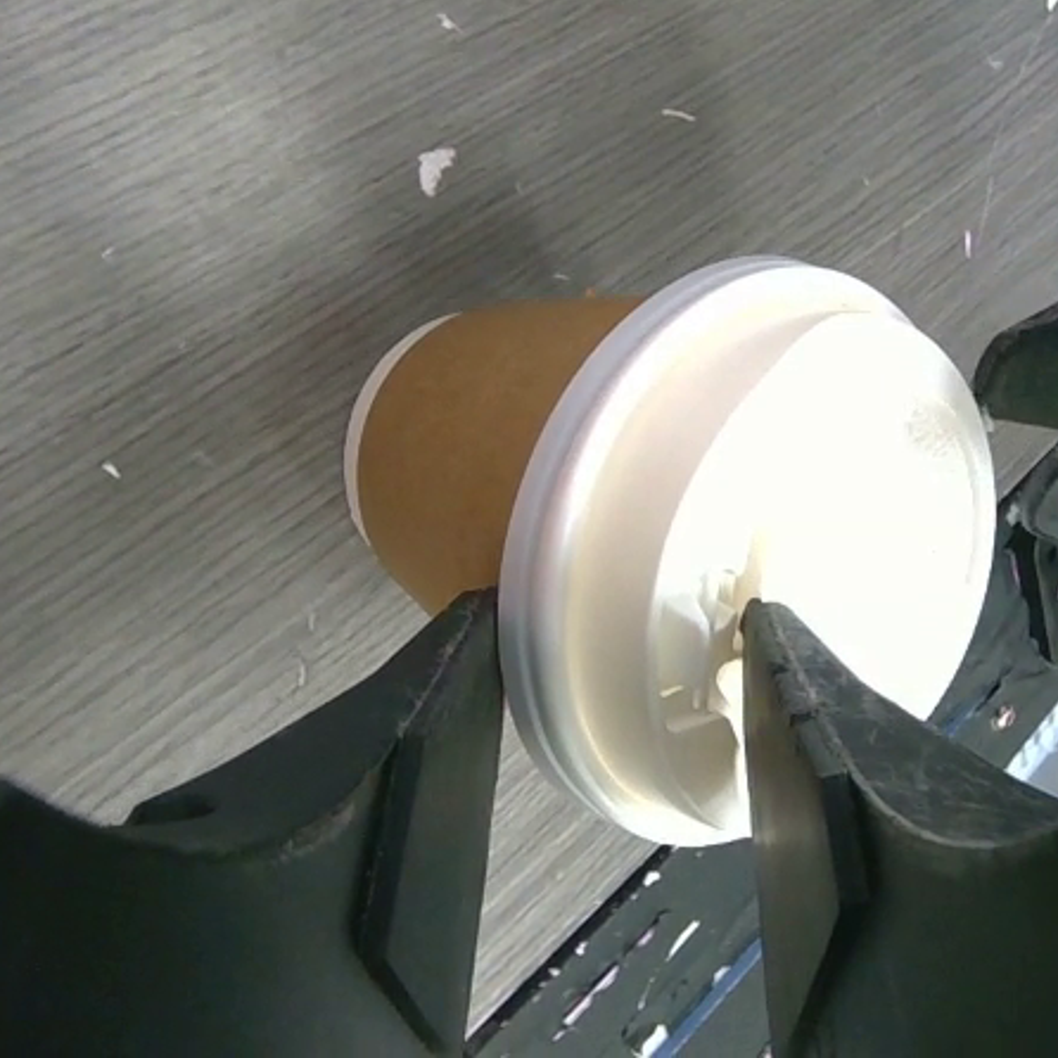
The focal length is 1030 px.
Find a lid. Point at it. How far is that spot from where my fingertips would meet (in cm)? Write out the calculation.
Where the fingertips would meet: at (615, 618), depth ≈ 14.9 cm
Lid: at (791, 489), depth ≈ 13.5 cm
Forward = object depth - fingertip depth = 13.5 - 14.9 = -1.4 cm
Right of the fingertips ≈ 2.3 cm
Down from the fingertips ≈ -1.8 cm
Total distance = √(forward² + right² + down²) = √((-1.4)² + 2.3² + (-1.8)²) = 3.2 cm
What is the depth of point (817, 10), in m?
0.258
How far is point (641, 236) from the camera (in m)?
0.239
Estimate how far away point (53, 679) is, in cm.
17.9
